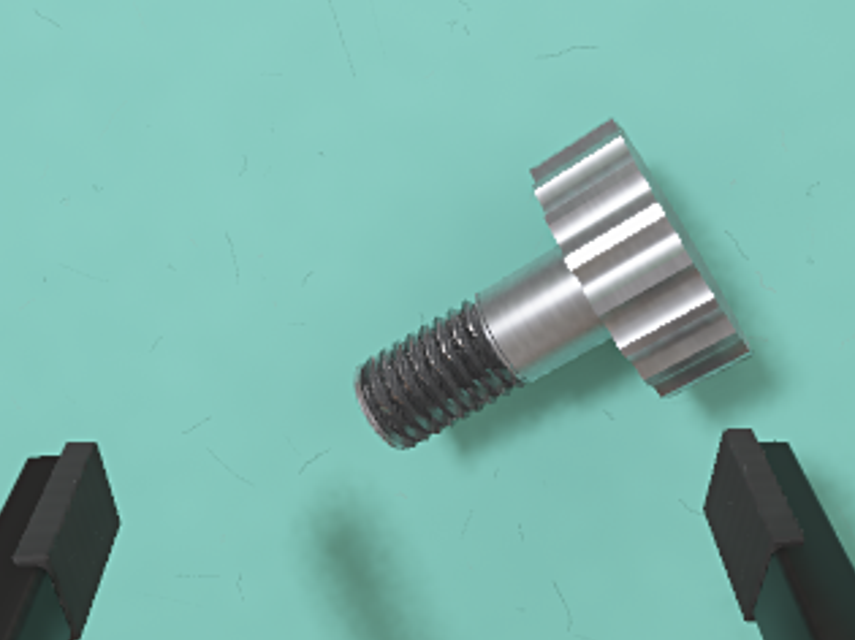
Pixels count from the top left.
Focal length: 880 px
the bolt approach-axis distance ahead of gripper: 2.0 cm
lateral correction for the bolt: 2.5 cm right
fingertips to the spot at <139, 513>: 10.9 cm
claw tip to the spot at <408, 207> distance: 7.2 cm
